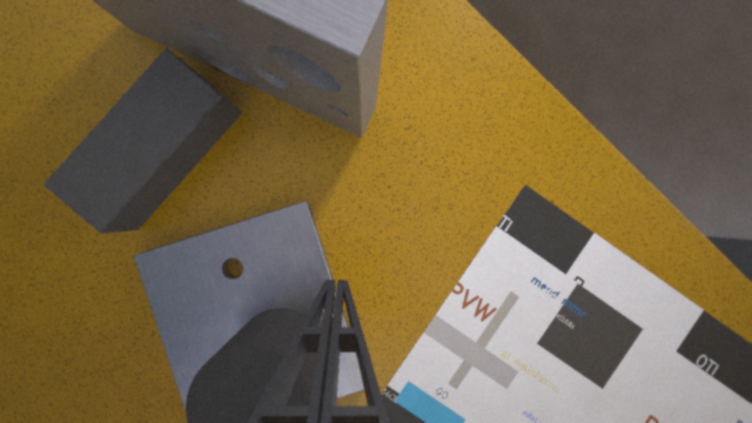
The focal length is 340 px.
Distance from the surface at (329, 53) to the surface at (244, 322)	15.8 cm
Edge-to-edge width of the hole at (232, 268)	1.2 cm
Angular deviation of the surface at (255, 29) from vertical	0 deg
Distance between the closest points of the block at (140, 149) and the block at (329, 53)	0.6 cm
